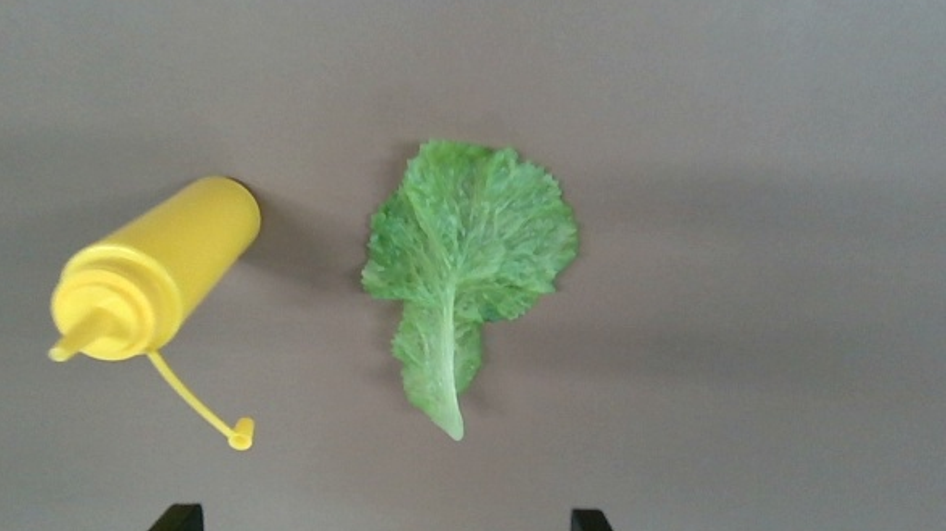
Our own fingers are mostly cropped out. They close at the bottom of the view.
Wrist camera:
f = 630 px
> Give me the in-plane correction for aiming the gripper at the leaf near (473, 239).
0.035m to the right; 0.068m up
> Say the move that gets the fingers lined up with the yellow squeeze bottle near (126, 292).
0.103m to the left; 0.052m up
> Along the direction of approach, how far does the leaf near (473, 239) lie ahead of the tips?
~0.198m
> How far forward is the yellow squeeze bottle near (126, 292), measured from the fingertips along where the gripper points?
~0.075m
